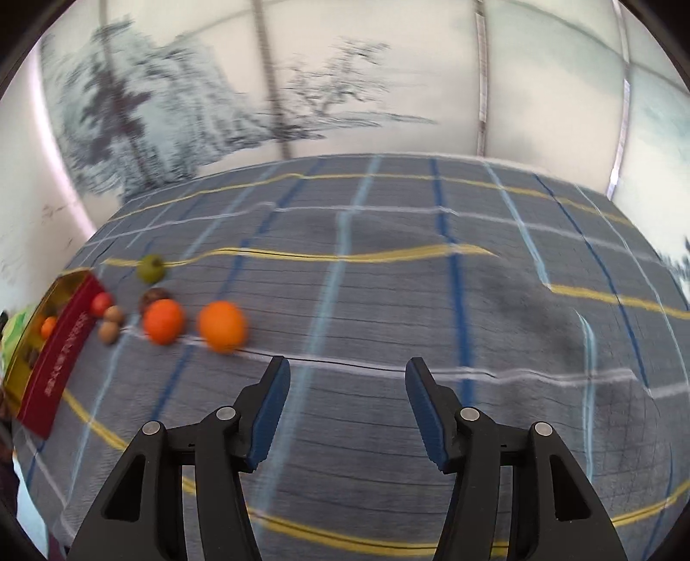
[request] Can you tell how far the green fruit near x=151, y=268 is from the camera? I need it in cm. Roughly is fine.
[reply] It's about 25 cm away.
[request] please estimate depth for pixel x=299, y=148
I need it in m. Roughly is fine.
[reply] Roughly 0.61 m from the viewpoint.
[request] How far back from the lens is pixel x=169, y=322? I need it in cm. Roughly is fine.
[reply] 18 cm from the camera.
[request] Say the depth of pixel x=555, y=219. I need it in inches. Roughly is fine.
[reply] Roughly 11 in.
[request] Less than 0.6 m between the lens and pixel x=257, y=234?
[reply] yep
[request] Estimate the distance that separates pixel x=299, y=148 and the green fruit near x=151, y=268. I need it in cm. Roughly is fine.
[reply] It comes to 51 cm.
